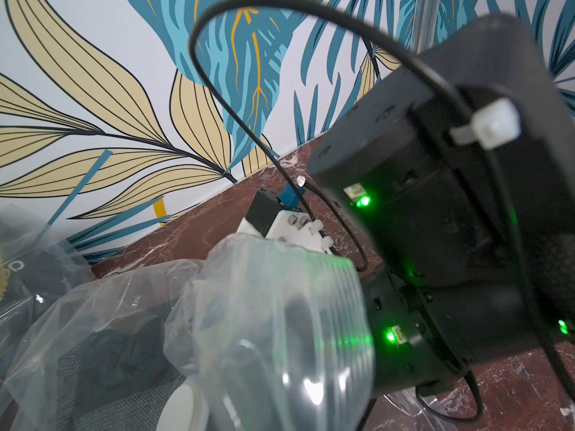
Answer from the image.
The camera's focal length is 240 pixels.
What depth does the camera see the point at 149,118 at? (in cm) Just the number. 39.9
how far away is the point at 95,15 from the camera in this shot
(in cm) Just the number. 31.2
Camera-wise, the point at 34,86 or the point at 209,131, which is closer? point at 34,86
Checking: how far is the point at 562,30 from my camera right now? (in cm) Just the number. 36.0
